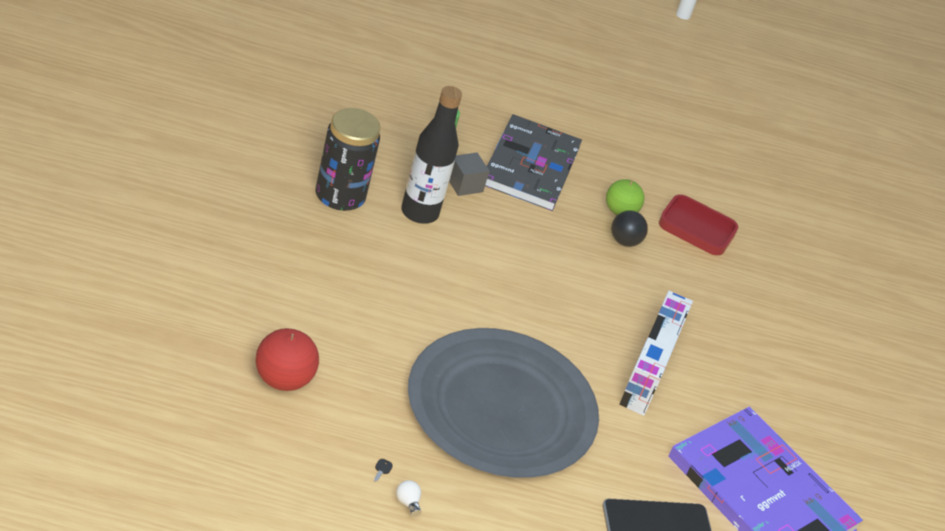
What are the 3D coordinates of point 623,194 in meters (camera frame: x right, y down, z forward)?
(0.235, -0.111, 2.551)

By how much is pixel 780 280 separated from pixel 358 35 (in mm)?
822

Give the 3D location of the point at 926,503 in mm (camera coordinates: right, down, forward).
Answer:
(634, 332, 2288)

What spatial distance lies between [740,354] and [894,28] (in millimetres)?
1047

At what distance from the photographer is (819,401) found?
7.832ft

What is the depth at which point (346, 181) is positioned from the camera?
2.408 meters

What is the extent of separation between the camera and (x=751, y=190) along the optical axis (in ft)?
8.894

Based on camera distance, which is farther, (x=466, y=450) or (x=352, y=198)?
(x=352, y=198)

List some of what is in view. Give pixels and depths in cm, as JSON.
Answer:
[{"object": "tray", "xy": [698, 224], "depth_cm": 261.3}, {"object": "key", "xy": [382, 467], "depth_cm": 211.6}]

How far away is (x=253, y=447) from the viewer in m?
2.099

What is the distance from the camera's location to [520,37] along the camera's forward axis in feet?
9.451

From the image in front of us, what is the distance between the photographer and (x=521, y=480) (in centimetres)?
215.7

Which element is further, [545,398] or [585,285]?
[585,285]

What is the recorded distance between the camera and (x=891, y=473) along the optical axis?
7.595 ft

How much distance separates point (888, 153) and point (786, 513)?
36.25 inches

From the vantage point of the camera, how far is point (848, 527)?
219.3 centimetres

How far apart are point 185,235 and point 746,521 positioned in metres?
0.879

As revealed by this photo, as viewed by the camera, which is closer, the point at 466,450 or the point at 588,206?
the point at 466,450
